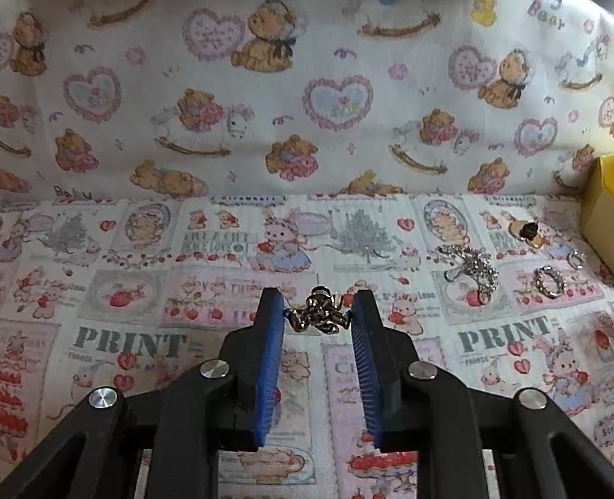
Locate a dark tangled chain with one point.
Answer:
(321,314)

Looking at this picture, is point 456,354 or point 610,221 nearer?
point 456,354

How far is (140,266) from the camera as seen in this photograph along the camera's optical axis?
0.18 metres

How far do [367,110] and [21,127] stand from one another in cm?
20.6

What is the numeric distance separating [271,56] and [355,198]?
9.8cm

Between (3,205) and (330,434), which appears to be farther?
(3,205)

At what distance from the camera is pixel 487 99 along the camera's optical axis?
0.18 m

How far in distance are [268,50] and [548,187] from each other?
221 mm

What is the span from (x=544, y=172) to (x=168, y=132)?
0.25m

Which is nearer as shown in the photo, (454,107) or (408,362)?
(408,362)

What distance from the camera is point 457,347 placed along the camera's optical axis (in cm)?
15.6

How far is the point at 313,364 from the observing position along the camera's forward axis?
0.15 metres

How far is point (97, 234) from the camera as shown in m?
0.19

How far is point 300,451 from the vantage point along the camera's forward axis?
124mm

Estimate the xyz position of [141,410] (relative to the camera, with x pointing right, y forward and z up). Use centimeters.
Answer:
(-3.7, 7.2, -3.7)

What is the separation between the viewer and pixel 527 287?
0.18m

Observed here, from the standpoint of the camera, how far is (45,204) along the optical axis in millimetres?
204

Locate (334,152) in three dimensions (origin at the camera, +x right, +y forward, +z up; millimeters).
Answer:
(15, 200, 54)
